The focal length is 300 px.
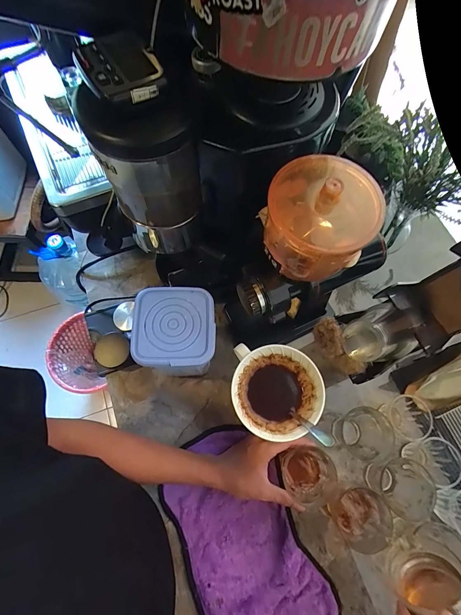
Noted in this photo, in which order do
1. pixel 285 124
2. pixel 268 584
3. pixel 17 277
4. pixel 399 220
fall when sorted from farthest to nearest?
pixel 17 277
pixel 399 220
pixel 268 584
pixel 285 124

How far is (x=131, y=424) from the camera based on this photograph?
0.515 m

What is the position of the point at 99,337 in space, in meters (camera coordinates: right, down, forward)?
(-0.248, 0.058, 0.563)

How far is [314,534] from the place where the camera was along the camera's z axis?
0.470 m

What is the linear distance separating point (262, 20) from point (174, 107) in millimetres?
99

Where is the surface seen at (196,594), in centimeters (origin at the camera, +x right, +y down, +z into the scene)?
(-5.0, 42.0, 43.4)

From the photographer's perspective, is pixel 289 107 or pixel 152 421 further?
pixel 152 421

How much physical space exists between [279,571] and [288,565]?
0.059 ft

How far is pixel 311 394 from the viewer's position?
0.379m

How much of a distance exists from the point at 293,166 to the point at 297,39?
0.305 feet

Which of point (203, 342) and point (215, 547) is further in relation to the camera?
point (215, 547)

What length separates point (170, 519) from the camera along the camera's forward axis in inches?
18.42

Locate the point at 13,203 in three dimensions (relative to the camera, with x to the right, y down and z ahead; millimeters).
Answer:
(-835, -401, 1142)

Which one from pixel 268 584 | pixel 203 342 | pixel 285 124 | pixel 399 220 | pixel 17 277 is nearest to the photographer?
pixel 285 124

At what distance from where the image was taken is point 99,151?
28.4cm

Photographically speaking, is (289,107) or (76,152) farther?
(76,152)

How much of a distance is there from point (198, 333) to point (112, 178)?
20.3 centimetres

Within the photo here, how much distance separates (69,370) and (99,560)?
1.075 meters

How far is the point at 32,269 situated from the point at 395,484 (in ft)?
5.524

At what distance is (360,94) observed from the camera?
69.0 centimetres

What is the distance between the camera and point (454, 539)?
0.405 m

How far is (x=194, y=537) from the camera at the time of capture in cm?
45.7

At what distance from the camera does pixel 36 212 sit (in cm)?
74.0
